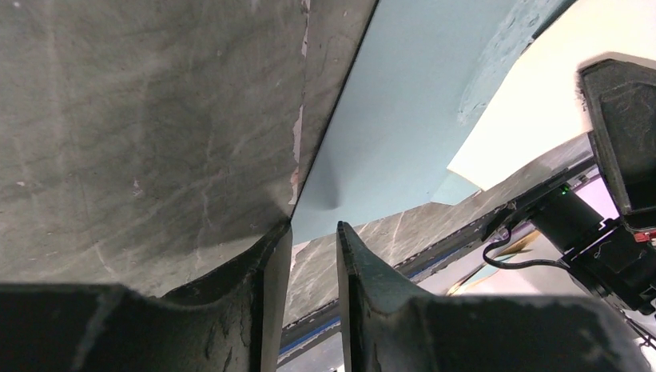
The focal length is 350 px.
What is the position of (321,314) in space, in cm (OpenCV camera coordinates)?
(-0.6, 11.3, 30.1)

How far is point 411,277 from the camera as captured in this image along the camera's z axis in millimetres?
372

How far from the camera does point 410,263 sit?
0.341 m

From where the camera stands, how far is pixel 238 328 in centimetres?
6.4

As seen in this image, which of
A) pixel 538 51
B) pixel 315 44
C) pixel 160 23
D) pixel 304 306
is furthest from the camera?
pixel 304 306

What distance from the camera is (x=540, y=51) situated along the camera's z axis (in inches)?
5.62

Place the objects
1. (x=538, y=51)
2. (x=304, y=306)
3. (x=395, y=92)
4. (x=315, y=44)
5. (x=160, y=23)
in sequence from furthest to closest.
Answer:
(x=304, y=306)
(x=538, y=51)
(x=395, y=92)
(x=315, y=44)
(x=160, y=23)

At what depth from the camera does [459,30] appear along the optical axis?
11.3 cm

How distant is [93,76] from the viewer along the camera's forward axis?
0.066 metres

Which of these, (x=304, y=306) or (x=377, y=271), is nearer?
(x=377, y=271)

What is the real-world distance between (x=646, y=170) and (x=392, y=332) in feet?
0.651

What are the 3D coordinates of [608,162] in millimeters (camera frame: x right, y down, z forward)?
(138, -12, 169)

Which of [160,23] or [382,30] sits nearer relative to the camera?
[160,23]

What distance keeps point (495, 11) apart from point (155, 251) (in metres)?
0.141

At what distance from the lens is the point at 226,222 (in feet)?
0.413

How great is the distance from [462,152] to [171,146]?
0.147 meters

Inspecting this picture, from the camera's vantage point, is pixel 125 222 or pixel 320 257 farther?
pixel 320 257

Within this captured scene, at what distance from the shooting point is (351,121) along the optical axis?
119 mm

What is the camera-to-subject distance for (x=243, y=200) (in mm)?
122

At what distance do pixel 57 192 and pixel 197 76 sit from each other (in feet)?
0.142

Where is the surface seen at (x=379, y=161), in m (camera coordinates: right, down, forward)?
(0.021, -0.010, 0.145)

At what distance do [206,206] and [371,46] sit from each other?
72mm

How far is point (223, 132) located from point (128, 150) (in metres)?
0.024
